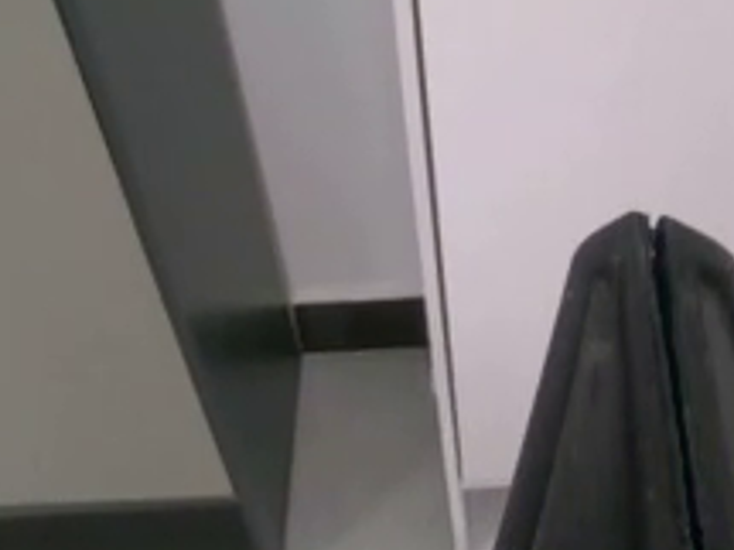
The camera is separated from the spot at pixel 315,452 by 127cm.
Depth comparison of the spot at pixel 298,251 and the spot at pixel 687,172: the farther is the spot at pixel 298,251.
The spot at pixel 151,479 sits 103cm from the camera.
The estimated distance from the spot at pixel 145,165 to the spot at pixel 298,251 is 50cm.
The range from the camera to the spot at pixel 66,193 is 78cm.
